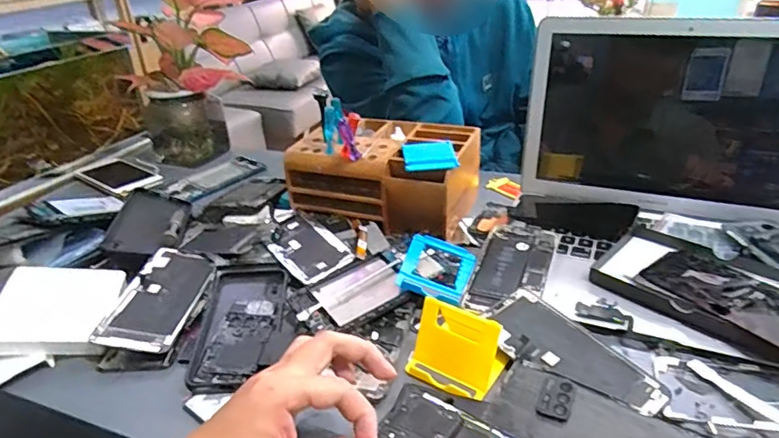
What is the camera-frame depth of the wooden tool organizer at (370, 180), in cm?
66.5
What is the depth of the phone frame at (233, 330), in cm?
49.7
